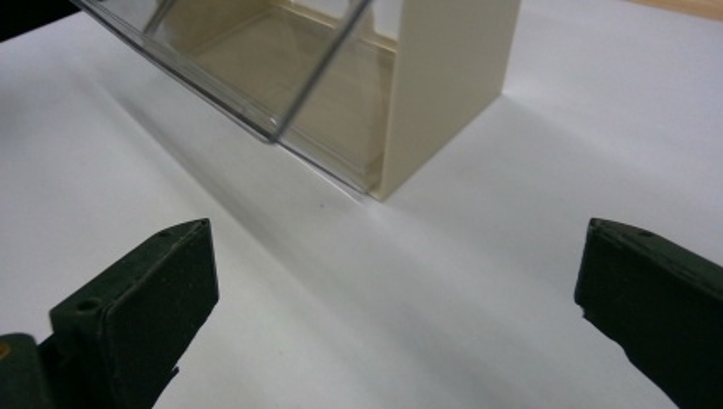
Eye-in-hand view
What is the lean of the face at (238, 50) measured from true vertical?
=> about 89°
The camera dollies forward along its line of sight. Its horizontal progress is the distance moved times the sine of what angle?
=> about 38°
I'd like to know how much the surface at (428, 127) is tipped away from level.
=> about 85°
